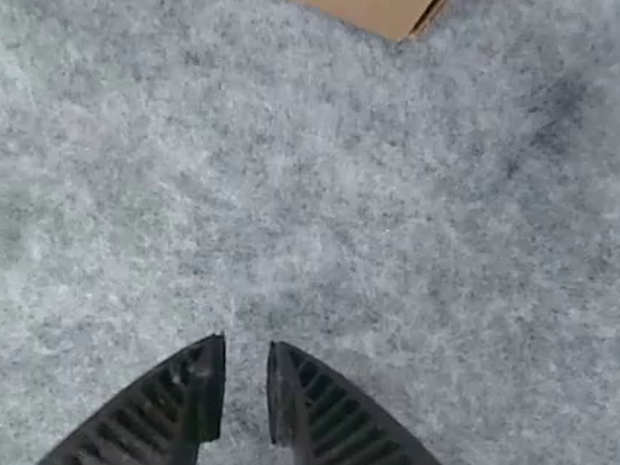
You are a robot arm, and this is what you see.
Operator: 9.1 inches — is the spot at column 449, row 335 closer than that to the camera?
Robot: yes
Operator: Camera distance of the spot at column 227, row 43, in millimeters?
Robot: 148
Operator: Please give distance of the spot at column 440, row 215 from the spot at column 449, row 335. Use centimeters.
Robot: 2.7
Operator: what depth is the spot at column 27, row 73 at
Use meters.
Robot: 0.140
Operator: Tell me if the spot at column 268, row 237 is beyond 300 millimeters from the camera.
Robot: no
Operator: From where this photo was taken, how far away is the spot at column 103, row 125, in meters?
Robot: 0.142
